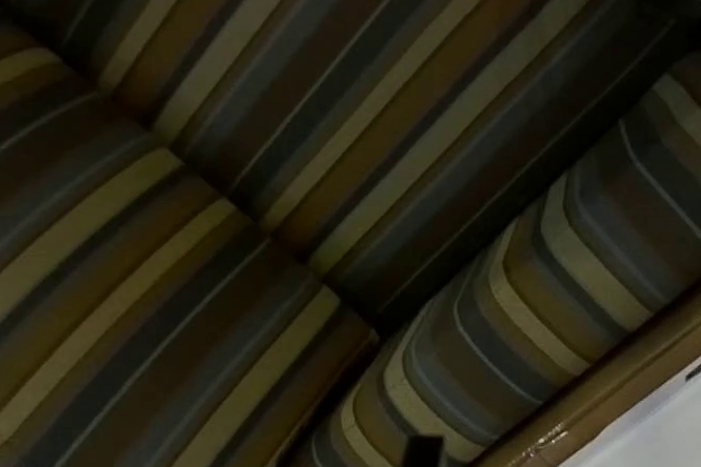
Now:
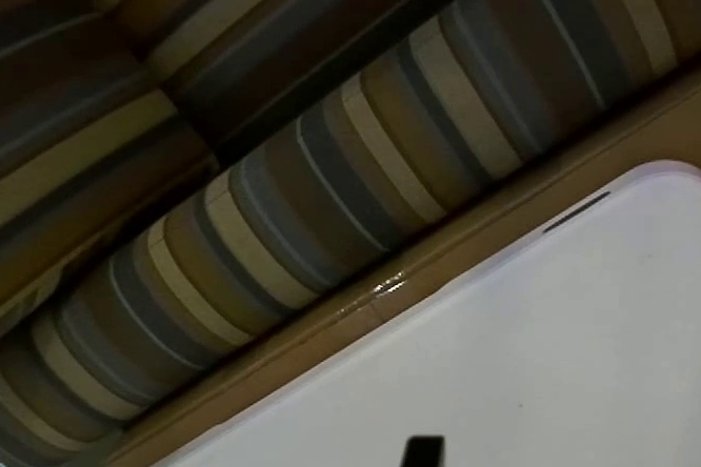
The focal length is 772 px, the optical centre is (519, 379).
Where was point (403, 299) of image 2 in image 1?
[567, 447]
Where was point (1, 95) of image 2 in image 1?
[215, 329]
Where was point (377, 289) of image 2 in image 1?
[541, 441]
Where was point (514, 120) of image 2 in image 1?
[643, 284]
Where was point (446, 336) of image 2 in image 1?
out of view
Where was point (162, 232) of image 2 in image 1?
[353, 416]
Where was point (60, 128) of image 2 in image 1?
[260, 343]
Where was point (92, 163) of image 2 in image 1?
[286, 365]
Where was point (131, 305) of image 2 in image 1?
out of view
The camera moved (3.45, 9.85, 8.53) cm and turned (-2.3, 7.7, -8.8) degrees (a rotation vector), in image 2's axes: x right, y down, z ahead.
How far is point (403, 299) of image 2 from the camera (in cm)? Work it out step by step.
Match in image 1: (567, 447)
Lens distortion: small
Corrected for the turn = (567, 447) rotated by (2.3, -7.7, 8.8) degrees = (455, 415)
Shift in y = 415 - 299 = 116 px
Pixels from centre = 415 - 379 = 36 px
Depth = (focal length * move down - pixels from centre * move ahead) / shift = (772 * 9.85 - 36 * 8.53) / 116 = (7604.2 - 307.08) / 116 = 7297.12 / 116 = 62.9 cm
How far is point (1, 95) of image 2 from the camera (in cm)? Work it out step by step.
Match in image 1: (215, 329)
Lens distortion: small
Corrected for the turn = (215, 329) rotated by (2.3, -7.7, 8.8) degrees = (101, 236)
Shift in y = 236 - 95 = 141 px
Pixels from centre = 236 - 379 = -143 px
Depth = (focal length * move down - pixels from centre * move ahead) / shift = (772 * 9.85 - (-143) * 8.53) / 141 = (7604.2 - (-1219.79)) / 141 = 8823.99 / 141 = 62.6 cm
